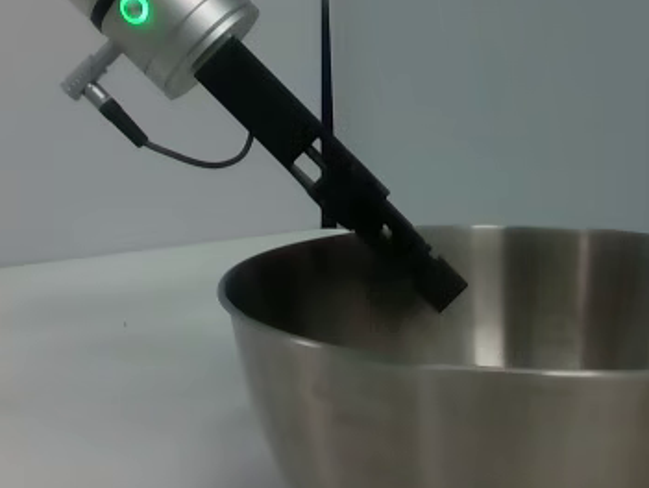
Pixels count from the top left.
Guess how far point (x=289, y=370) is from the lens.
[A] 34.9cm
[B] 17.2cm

A

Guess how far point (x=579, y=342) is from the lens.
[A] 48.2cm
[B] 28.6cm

A

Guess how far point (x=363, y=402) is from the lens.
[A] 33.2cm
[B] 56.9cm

A

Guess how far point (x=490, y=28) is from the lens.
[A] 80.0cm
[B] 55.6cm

A

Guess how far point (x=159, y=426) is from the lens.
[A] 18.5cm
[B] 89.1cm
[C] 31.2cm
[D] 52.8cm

D

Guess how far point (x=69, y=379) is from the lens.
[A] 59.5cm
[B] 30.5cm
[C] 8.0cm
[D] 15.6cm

A

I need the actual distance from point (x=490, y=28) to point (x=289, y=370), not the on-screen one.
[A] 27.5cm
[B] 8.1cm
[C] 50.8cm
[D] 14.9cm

C

